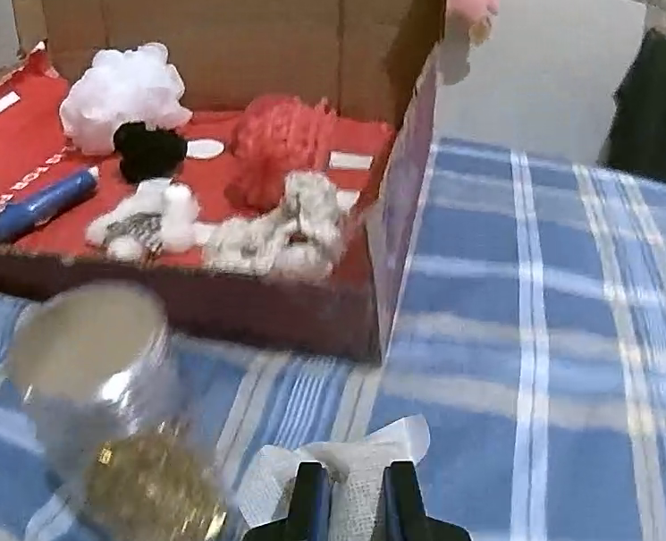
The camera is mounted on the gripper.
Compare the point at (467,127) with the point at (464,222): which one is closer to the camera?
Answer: The point at (464,222)
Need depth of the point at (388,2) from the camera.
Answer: 366 mm
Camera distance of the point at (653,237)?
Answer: 300 mm
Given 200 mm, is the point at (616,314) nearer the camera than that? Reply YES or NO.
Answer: NO
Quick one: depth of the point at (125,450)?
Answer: 114 mm
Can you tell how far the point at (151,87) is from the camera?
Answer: 355 mm
